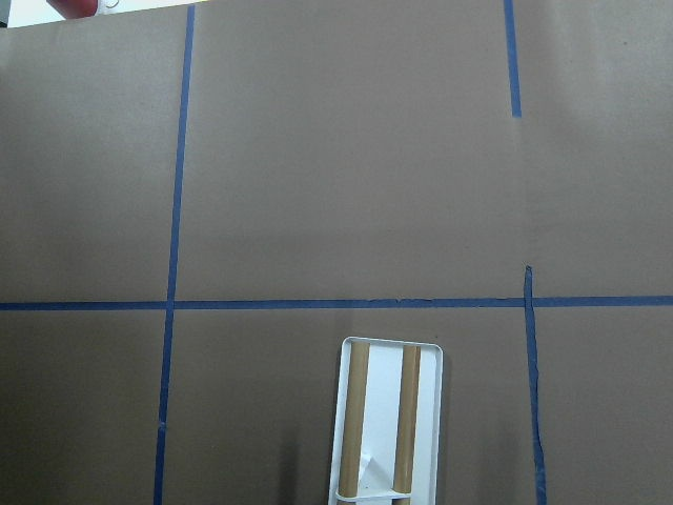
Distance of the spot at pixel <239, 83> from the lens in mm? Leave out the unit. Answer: 619
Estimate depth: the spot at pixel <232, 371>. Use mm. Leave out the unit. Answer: 552
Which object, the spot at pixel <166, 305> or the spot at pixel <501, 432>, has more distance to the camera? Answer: spot at pixel <166, 305>
